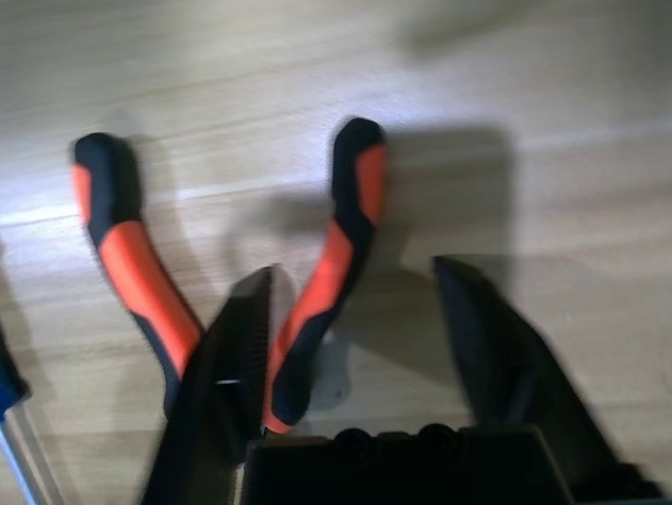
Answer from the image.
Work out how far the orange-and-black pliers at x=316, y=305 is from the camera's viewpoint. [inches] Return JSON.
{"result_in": 5.3}
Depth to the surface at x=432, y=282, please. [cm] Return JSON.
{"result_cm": 14.0}
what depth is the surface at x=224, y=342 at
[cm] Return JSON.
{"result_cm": 9.2}
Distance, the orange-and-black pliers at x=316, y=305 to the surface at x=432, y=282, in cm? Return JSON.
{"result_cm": 3.9}
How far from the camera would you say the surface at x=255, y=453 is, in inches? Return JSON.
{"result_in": 2.5}
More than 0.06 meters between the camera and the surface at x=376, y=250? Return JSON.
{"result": true}
